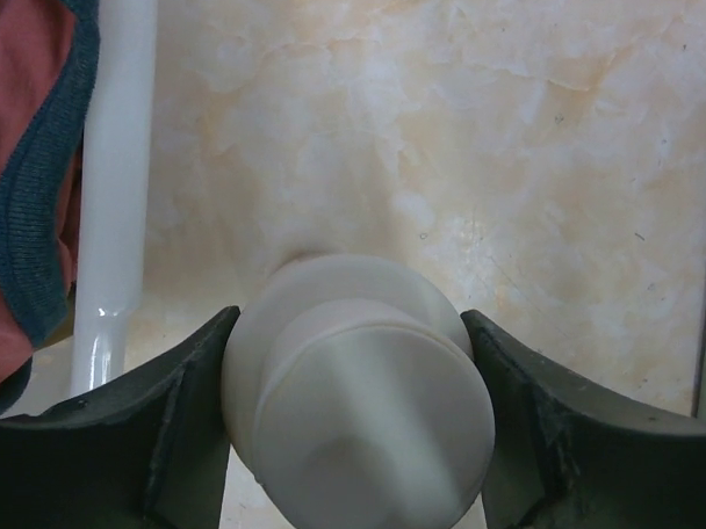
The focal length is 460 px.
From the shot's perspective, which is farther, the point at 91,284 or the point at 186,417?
the point at 91,284

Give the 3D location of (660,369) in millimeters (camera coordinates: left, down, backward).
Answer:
(-181, 62, -264)

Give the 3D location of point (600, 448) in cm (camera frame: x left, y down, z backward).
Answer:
(-3.5, 2.6, -6.4)

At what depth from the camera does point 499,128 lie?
0.243 m

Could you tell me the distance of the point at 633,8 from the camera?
0.817 feet

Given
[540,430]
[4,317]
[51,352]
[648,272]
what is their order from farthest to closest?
[648,272] → [51,352] → [4,317] → [540,430]

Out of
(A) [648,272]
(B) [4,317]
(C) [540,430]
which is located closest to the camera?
(C) [540,430]

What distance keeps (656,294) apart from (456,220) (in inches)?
5.06

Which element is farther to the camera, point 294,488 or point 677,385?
point 677,385

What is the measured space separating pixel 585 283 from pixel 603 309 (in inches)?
0.73

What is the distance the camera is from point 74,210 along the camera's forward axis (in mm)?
127

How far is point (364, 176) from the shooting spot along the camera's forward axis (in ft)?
0.774

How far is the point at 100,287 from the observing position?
0.124m

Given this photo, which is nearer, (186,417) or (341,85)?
(186,417)

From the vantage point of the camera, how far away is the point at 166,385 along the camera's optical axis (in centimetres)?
8.8

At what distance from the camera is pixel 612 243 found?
25.6 cm

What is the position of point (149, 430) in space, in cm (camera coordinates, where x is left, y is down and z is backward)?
(3.6, 2.9, -7.9)

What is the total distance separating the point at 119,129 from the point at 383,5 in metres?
0.167

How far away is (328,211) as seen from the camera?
23.5 cm

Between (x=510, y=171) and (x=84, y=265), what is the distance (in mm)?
207

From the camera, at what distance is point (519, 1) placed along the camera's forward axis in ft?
0.789

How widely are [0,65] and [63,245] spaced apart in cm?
4.8

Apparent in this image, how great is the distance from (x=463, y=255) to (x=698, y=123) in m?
0.159
